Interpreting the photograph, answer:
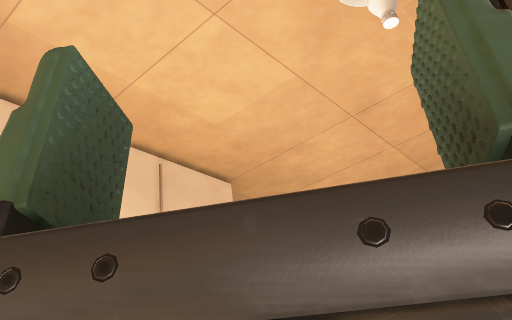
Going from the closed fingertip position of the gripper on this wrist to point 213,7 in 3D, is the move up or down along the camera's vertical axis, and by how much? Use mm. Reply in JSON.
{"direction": "up", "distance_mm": 454}

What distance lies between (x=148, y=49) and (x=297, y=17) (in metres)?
0.52

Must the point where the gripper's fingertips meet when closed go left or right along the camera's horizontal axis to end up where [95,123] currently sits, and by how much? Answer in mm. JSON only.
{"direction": "left", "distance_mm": 46}

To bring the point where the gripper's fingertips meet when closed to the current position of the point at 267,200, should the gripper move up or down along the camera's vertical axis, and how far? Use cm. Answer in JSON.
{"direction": "down", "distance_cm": 3.7}

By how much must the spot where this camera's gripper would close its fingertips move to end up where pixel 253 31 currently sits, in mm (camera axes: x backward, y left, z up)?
(-1330, 7, 410)

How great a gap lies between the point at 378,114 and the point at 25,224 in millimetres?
2032

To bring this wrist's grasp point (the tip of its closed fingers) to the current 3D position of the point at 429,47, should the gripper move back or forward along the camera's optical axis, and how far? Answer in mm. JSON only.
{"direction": "back", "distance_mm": 20}

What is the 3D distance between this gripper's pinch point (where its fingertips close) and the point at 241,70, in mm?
1528

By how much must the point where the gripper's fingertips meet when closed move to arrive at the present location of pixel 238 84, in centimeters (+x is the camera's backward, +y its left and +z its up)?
(-156.5, 6.9, 27.0)

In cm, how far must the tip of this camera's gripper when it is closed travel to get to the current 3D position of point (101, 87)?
4.8

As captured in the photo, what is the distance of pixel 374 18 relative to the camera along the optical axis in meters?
1.48

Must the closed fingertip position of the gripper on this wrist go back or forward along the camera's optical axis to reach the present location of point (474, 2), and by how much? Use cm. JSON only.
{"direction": "back", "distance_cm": 3.5}

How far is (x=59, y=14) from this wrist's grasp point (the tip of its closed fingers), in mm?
1379

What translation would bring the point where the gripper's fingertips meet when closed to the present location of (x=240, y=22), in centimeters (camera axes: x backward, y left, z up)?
(-128.8, 5.0, 42.8)

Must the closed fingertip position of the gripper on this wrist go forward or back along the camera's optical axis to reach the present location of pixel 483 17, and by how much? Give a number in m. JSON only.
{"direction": "back", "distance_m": 0.038}

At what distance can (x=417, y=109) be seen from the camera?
201.7 centimetres

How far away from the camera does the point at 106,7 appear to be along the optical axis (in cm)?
129.8

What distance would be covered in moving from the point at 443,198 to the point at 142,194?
6.249 feet

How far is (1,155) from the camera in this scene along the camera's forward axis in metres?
0.10

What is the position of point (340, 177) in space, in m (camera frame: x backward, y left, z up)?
(-2.567, -0.510, -0.106)
